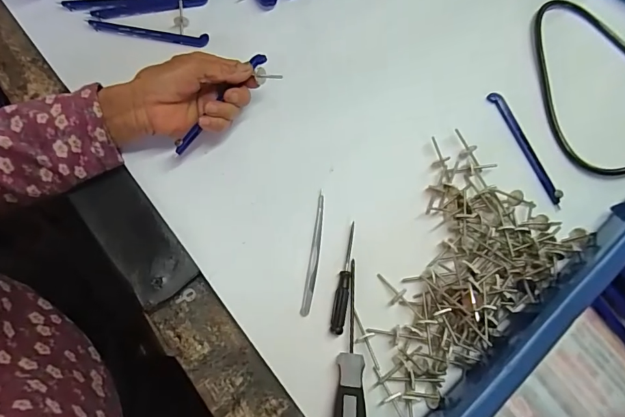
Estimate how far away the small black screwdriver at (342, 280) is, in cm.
33.6
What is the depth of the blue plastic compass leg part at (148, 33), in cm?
41.2
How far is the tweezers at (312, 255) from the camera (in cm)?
34.3
